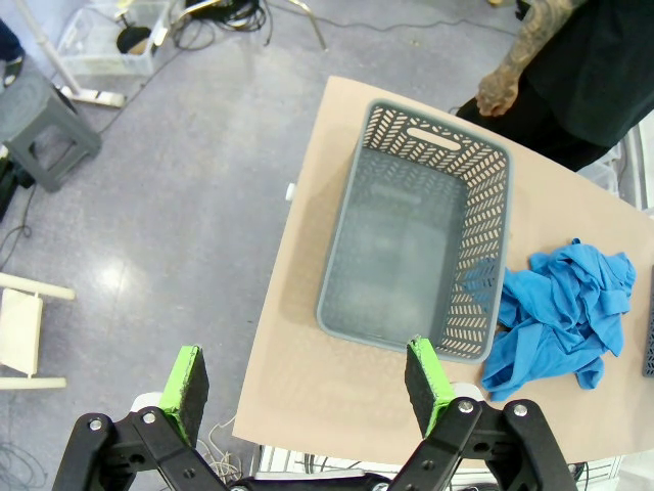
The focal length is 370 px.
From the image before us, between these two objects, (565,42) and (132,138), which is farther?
(132,138)

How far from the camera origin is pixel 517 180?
0.612 metres

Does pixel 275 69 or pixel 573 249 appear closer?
pixel 573 249

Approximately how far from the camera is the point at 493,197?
496 millimetres

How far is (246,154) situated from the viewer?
1.436m

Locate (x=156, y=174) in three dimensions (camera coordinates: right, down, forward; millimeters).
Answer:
(-685, -294, 1365)

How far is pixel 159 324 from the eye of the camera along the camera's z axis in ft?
4.149

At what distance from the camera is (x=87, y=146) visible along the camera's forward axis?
1248mm

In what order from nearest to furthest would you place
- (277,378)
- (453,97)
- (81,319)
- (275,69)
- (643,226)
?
(277,378) < (643,226) < (81,319) < (275,69) < (453,97)

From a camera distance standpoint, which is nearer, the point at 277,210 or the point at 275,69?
the point at 277,210

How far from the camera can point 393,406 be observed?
51.3 cm

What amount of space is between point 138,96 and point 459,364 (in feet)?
5.283

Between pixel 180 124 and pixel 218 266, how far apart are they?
0.628 m

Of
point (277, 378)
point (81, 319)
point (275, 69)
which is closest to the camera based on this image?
point (277, 378)

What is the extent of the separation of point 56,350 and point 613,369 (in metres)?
1.805

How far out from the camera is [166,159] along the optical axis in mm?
1382

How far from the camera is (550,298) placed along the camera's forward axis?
532 mm

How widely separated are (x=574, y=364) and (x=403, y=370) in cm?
30.4

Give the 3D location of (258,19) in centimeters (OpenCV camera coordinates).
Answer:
(-34.0, -112.1, 156.6)

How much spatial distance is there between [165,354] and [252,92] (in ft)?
3.703

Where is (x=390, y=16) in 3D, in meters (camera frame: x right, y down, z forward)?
(0.340, -1.229, 1.691)

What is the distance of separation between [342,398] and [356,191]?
30.5cm

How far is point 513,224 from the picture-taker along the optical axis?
0.595 m
